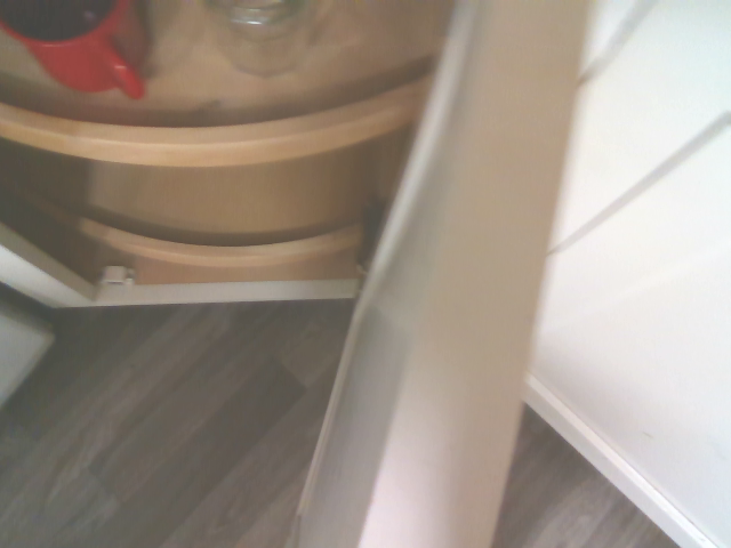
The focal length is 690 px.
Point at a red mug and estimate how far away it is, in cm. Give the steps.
Location: (95, 59)
Edges: (29, 49), (145, 49)
Apparent span = 145 − 29 = 116 px
True span ≈ 7.8 cm
Distance = focal length × true span ÷ apparent span = 690 × 7.8 ÷ 116 = 46.4 cm
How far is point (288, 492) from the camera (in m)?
0.871
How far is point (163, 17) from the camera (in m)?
0.514
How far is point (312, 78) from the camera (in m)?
0.514
